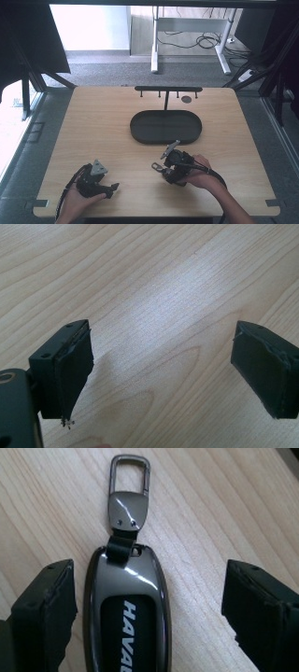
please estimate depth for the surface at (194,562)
14.8 centimeters.
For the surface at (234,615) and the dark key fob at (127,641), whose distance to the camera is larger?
The dark key fob at (127,641).
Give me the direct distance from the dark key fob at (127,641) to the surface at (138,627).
0.8 centimeters.
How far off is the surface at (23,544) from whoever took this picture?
13.2 centimeters.
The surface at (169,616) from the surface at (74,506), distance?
7.6 centimeters.
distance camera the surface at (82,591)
13.5 centimeters.
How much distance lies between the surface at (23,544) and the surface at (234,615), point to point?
10.6 centimeters.
